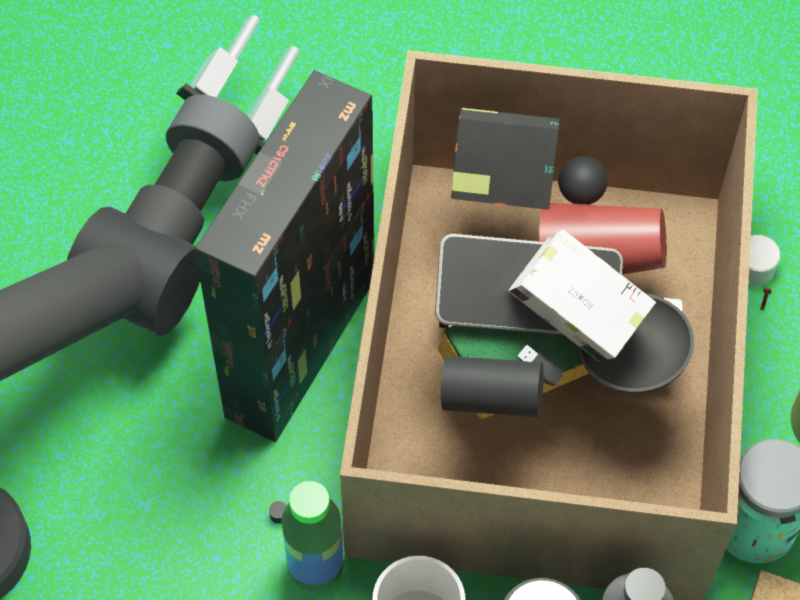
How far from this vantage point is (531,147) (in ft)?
5.192

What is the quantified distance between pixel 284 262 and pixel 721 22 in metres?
0.634

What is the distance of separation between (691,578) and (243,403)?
0.398 m

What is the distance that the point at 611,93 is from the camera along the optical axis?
1618mm

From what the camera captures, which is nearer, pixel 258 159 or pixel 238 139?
pixel 258 159

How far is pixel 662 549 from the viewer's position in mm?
1468

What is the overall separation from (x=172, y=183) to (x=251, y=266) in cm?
26.8

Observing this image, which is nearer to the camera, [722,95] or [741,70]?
[722,95]

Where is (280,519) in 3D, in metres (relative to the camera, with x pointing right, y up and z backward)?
(-0.100, -0.184, -1.578)

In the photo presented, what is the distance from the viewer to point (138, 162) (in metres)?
1.760

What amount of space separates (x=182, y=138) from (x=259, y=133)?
7.1 cm

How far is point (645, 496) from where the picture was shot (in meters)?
1.596

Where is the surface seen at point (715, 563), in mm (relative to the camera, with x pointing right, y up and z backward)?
(248, -207, -1479)

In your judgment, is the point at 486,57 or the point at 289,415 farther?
the point at 486,57

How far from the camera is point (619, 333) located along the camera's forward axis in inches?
58.08

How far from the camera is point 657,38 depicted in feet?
6.015

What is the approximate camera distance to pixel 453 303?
1.519m

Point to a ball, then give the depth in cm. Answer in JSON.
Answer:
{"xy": [582, 180], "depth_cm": 160.6}
